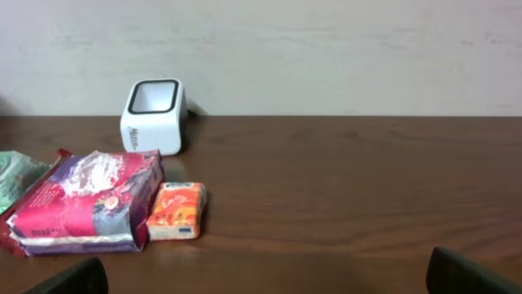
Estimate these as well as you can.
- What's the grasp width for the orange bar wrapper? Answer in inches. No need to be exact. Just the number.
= 2
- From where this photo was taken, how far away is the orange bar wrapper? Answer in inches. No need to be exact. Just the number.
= 14
